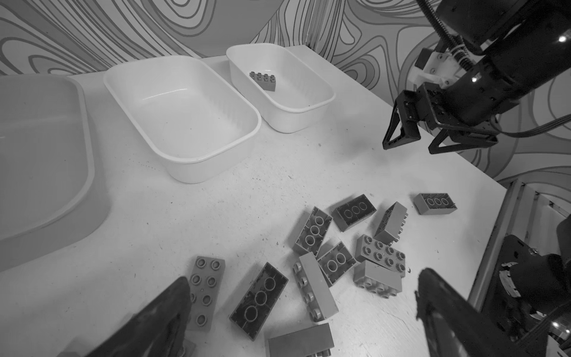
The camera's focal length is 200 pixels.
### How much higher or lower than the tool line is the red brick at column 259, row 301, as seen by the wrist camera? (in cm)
down by 12.4 cm

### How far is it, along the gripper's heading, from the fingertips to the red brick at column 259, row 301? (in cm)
7.5 cm

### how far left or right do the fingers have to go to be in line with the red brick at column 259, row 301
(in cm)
left by 2.8 cm

